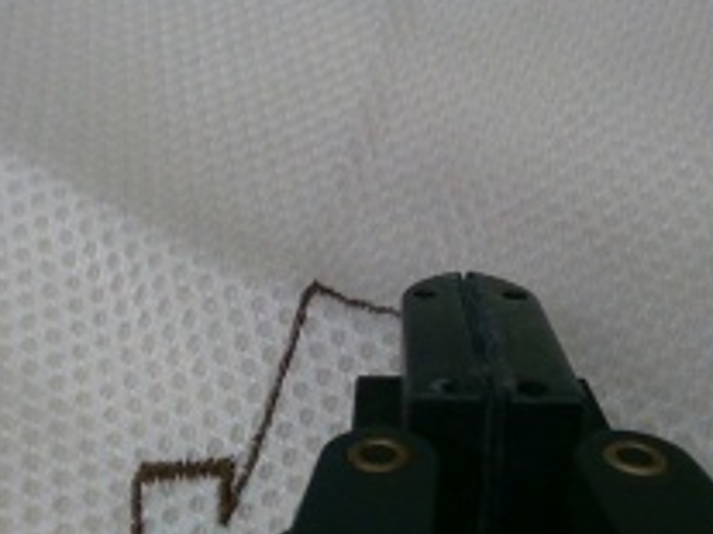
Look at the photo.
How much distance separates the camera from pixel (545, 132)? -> 0.155 meters
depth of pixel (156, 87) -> 0.174 meters
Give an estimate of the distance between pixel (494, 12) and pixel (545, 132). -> 0.038 meters
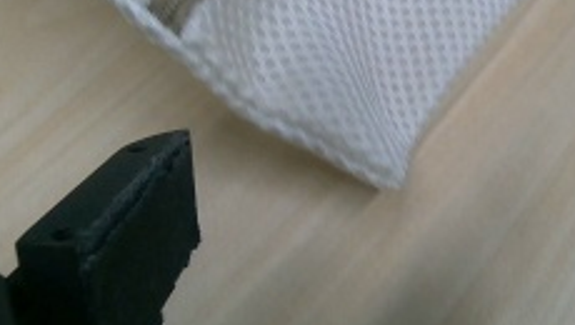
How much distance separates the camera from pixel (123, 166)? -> 0.083 meters
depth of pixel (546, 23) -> 0.163 meters
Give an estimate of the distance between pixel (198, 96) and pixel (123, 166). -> 0.074 meters
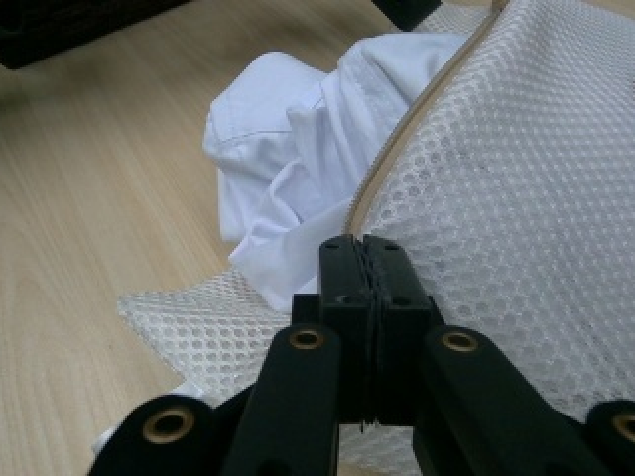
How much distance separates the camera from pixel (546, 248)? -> 0.137 meters
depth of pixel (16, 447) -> 0.167 meters
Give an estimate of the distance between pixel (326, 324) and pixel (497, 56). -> 0.139 meters
